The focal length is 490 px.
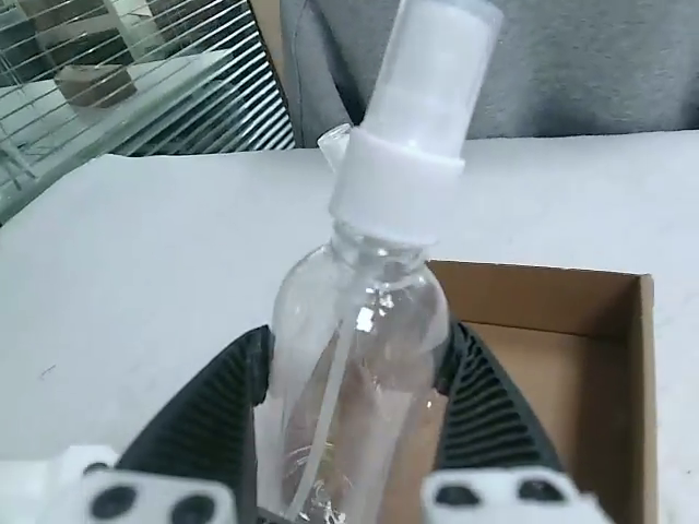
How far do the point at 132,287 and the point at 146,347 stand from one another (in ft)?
0.29

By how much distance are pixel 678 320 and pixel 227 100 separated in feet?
3.16

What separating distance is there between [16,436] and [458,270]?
0.32 metres

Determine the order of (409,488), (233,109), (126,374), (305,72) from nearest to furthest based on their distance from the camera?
(409,488) → (126,374) → (305,72) → (233,109)

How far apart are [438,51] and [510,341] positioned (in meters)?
0.24

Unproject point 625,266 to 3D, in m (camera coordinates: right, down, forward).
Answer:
(0.176, 0.003, 0.328)

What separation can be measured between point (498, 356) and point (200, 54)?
99.8cm

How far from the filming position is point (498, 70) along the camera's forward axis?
44.5 centimetres

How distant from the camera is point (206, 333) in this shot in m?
0.37

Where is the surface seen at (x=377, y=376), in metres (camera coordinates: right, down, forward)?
(0.004, 0.028, 0.122)

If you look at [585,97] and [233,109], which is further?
[233,109]

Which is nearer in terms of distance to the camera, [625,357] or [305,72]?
[625,357]

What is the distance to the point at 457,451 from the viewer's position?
90 mm

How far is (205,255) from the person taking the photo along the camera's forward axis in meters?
0.46

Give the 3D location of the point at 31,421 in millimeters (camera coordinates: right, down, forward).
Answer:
(-233, 113, 349)

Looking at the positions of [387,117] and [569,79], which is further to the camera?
[569,79]

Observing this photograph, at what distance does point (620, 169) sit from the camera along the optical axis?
1.345 ft

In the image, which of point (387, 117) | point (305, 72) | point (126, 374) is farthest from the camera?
point (305, 72)

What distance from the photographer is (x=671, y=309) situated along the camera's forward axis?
0.29 metres

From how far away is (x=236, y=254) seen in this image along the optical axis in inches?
17.51

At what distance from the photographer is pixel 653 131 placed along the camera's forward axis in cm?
44.4

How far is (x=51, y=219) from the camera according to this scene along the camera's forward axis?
23.78 inches

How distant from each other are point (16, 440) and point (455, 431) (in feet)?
1.19
